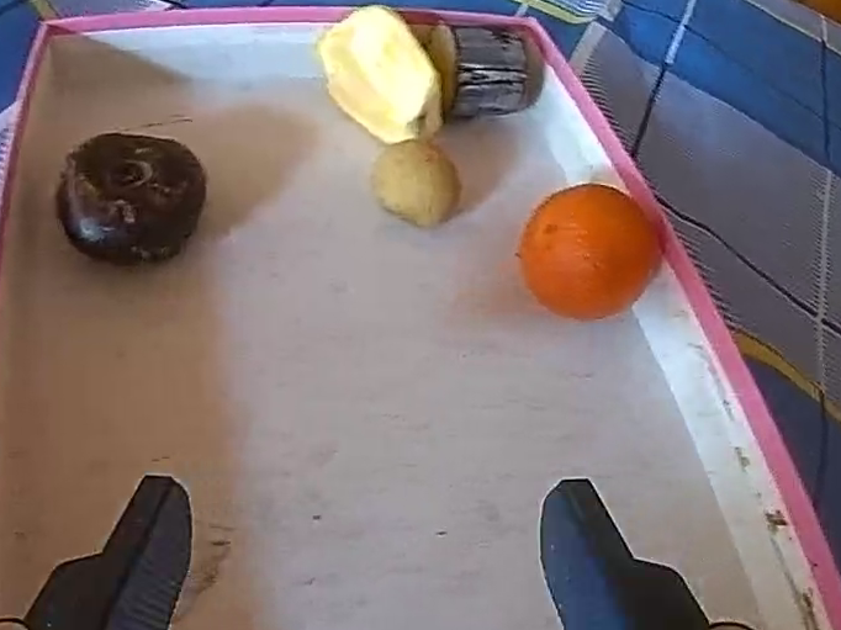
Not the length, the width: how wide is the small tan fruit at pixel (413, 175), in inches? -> 1.1 inches
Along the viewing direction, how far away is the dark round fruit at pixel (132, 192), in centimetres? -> 20.0 centimetres
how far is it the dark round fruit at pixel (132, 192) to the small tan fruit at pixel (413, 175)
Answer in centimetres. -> 8.3 centimetres
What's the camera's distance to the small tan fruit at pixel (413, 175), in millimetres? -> 227 millimetres
